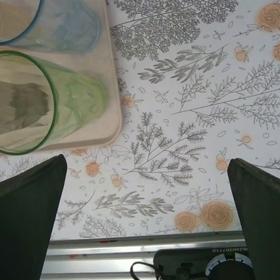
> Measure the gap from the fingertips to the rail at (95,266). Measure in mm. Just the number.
298
